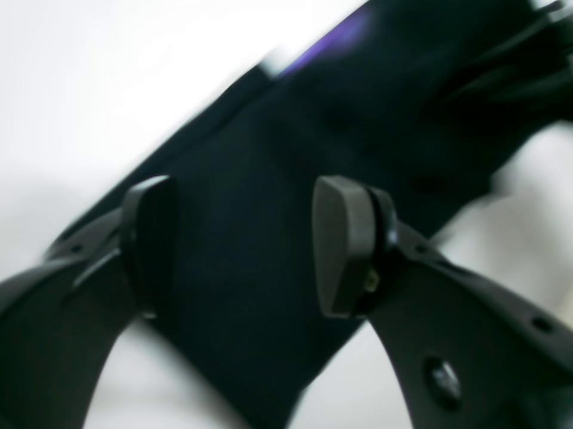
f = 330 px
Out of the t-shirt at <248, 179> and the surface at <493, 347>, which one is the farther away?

The t-shirt at <248, 179>.

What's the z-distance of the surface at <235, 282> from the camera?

20.7 cm.

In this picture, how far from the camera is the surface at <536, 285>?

29.1 cm.

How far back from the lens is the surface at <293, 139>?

22.6 cm.

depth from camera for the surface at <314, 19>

24.3 cm.

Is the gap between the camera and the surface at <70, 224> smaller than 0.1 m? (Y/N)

N.

